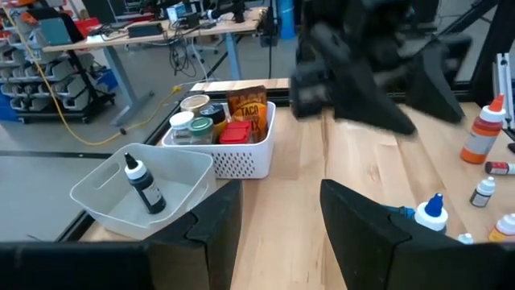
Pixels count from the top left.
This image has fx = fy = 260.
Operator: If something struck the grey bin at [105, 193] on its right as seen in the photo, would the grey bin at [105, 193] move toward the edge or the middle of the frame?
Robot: the edge
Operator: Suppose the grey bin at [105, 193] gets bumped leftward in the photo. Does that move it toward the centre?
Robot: no
